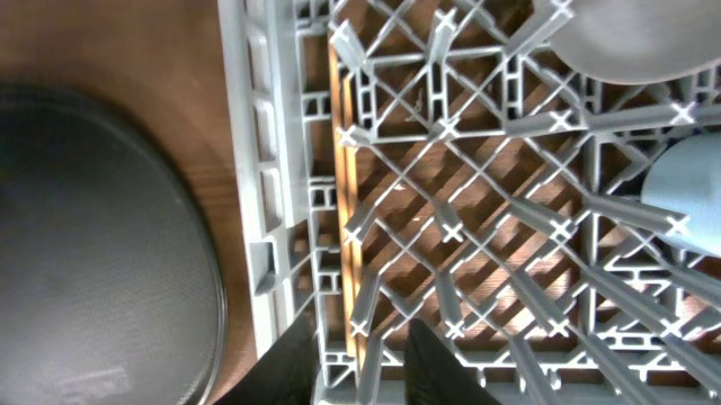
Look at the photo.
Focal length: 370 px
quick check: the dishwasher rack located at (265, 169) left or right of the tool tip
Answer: Left.
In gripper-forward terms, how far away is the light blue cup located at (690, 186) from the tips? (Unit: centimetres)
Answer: 12.0 cm.
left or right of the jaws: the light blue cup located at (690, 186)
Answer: Right.
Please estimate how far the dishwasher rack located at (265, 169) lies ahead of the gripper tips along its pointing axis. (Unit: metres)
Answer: 0.130 m.
